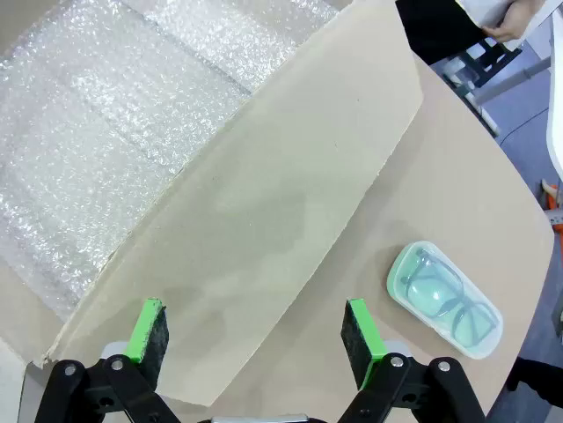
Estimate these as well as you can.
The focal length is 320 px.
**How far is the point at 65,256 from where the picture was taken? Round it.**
approximately 0.20 metres

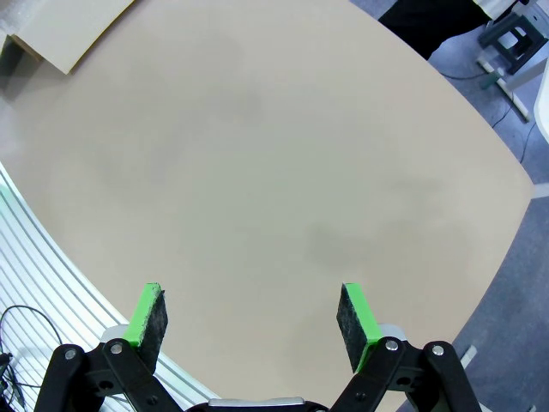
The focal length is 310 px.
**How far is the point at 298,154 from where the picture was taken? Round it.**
approximately 0.40 metres

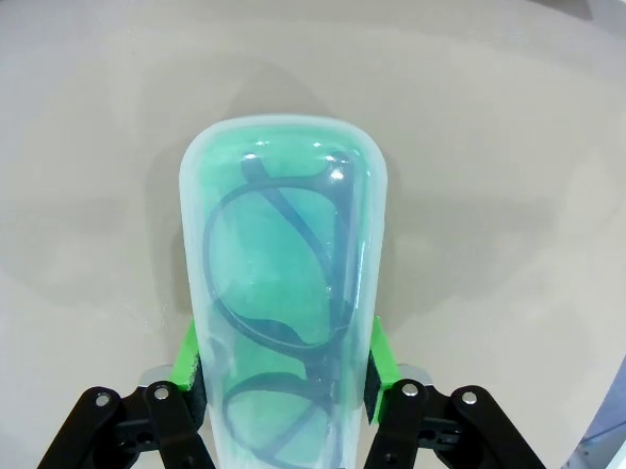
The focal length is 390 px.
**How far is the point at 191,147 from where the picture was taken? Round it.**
approximately 0.11 metres

